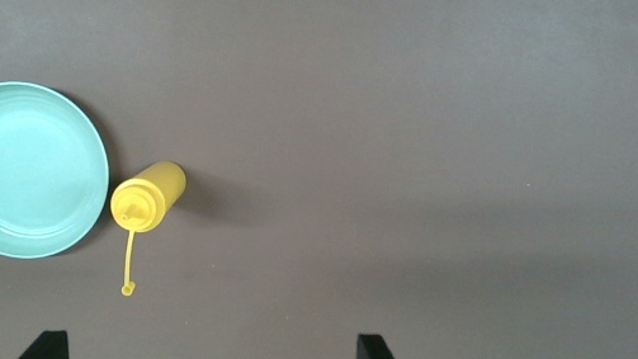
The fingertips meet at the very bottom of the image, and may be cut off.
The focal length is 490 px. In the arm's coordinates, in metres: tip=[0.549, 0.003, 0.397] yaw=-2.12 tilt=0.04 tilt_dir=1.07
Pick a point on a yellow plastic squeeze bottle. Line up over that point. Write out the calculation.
Yellow plastic squeeze bottle: pixel (146, 195)
Spot straight below the gripper: (249, 177)
Offset right in the image: about -0.082 m
Offset up in the image: about 0.005 m (measured parallel to the ground, though from here the point appears below the landing spot)
Image right, in the arm's axes = (cos(yaw), sin(yaw)) = (cos(-2.12), sin(-2.12)) = (-0.522, -0.853)
Image up, in the arm's axes = (-sin(yaw), cos(yaw)) = (0.853, -0.522)
Move = offset right * image right + offset up * image up = -0.082 * (-0.522, -0.853) + 0.005 * (0.853, -0.522) = (0.047, 0.067) m
New position = tip + move = (0.549, 0.003) + (0.047, 0.067) = (0.596, 0.070) m
Length of the move = sqrt(0.047^2 + 0.067^2) = 0.082 m
Lined up to begin with (within 0.02 m)? 0.082 >= 0.02, so no
